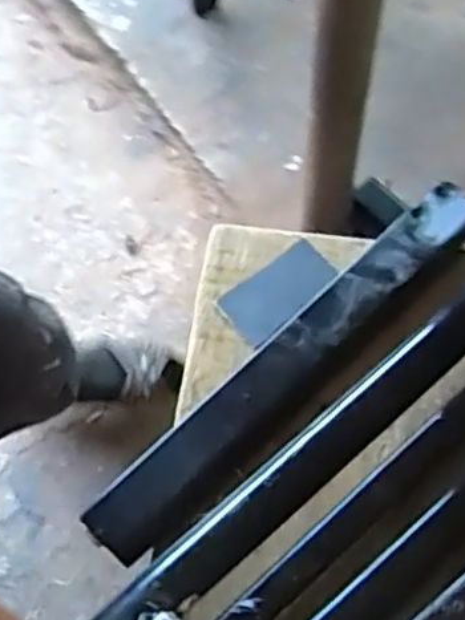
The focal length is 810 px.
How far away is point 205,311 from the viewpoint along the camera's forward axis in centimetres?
71.5

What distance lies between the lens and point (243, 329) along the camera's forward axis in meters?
0.69

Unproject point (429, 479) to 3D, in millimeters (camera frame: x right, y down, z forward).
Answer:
(148, 128, 597)

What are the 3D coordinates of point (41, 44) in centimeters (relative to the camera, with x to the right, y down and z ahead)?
(-36.5, -50.4, 160.7)

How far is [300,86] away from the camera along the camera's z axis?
1.41 metres

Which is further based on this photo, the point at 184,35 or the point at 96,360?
the point at 184,35

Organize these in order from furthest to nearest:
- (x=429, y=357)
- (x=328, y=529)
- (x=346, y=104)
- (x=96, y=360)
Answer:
1. (x=96, y=360)
2. (x=346, y=104)
3. (x=429, y=357)
4. (x=328, y=529)

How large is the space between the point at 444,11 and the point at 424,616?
121.3 centimetres

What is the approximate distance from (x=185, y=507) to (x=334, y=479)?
115 mm

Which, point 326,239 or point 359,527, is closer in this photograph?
point 359,527

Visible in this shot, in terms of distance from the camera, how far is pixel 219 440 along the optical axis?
617 millimetres

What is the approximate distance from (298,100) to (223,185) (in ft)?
0.66

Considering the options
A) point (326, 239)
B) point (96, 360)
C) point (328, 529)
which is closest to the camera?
point (328, 529)

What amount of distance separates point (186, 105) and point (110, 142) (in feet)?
0.49

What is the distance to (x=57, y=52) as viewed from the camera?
1.58m

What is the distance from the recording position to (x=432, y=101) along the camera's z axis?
1.38 meters

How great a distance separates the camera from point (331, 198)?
111.6 centimetres

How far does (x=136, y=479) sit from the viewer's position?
1.990ft

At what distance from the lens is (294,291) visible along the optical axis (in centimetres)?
70.2

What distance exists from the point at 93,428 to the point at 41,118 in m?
0.63

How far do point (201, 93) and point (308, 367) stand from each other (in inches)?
36.89

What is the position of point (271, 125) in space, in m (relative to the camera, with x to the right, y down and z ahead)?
(0.066, -0.308, 1.401)
